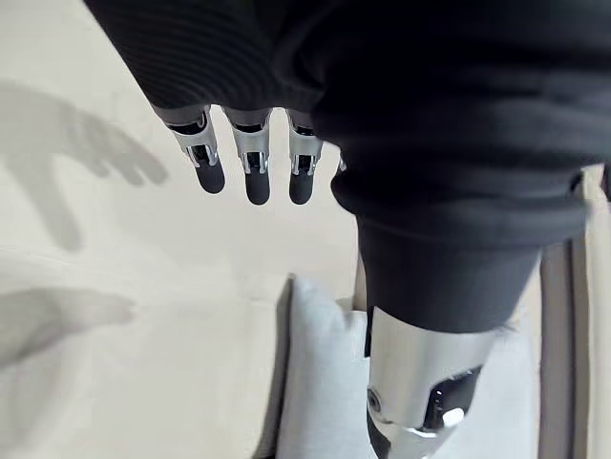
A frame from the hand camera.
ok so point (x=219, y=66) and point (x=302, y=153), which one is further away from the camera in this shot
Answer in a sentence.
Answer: I think point (x=302, y=153).
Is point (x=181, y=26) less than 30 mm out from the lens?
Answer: No
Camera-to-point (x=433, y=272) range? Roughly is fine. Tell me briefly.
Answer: Looks like 59 mm.
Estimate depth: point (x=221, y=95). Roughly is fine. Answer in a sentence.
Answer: The depth is 81 mm.
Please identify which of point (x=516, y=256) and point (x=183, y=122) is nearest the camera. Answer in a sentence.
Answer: The closer one is point (x=516, y=256).
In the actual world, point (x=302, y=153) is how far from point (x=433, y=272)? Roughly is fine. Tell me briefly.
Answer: 109 mm
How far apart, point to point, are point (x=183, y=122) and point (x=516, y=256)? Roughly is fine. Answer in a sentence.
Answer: They're about 120 mm apart.
